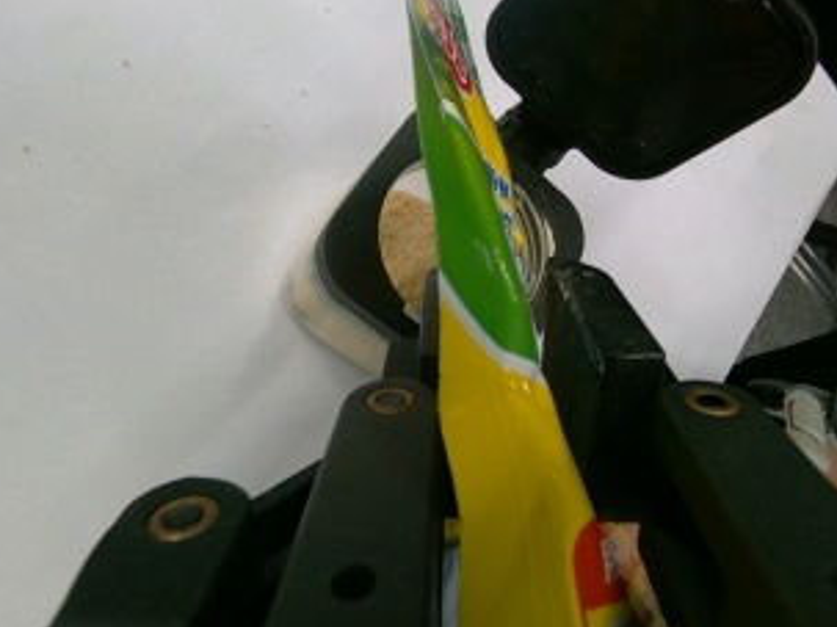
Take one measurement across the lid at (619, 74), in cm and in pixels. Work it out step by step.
Actual size ≈ 8.5 cm
Endpoints: (501, 74), (807, 74)
Size in the image = 807 − 501 = 306 px
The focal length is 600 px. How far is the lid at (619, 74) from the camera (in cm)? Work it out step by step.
Depth = focal length × actual size ÷ size in the image = 600 × 8.5 ÷ 306 = 16.7 cm
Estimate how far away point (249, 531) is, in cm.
6.2
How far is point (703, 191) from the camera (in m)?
0.345
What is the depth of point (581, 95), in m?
0.183
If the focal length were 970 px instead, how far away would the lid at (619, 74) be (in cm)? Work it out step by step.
Depth = focal length × actual size ÷ size in the image = 970 × 8.5 ÷ 306 = 26.9 cm
